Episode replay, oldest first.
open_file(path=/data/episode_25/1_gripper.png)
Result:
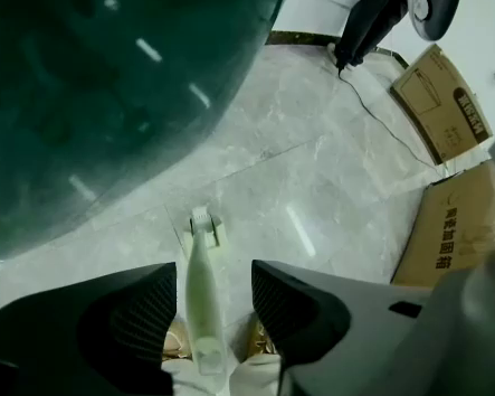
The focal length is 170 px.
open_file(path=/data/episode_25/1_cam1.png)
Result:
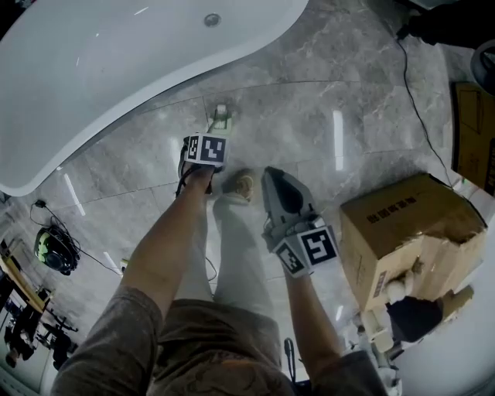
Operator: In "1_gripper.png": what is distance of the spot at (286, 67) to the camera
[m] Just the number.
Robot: 0.722
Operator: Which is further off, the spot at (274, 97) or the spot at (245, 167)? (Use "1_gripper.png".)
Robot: spot at (274, 97)
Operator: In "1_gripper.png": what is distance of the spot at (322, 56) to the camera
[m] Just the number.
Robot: 0.858
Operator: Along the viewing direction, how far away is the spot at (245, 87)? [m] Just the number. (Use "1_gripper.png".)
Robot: 0.615
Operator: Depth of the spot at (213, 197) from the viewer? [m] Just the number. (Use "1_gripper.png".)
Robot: 0.494
